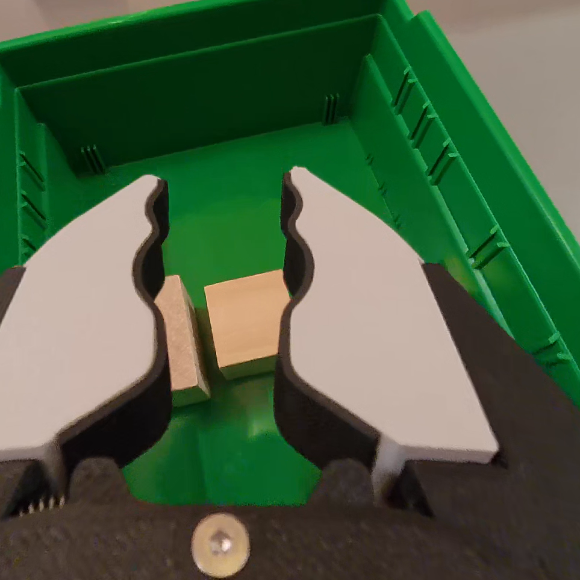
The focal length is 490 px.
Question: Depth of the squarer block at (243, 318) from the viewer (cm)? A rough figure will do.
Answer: Roughly 23 centimeters.

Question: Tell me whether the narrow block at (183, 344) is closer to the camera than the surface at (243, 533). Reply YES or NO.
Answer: NO.

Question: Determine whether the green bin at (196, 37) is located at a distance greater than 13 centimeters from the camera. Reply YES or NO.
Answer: YES.

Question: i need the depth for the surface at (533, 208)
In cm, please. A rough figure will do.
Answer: The depth is 19 centimeters.

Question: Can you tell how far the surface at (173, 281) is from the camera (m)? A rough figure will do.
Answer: Looks like 0.22 meters.

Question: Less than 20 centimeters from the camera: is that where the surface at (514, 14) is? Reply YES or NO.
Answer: NO.

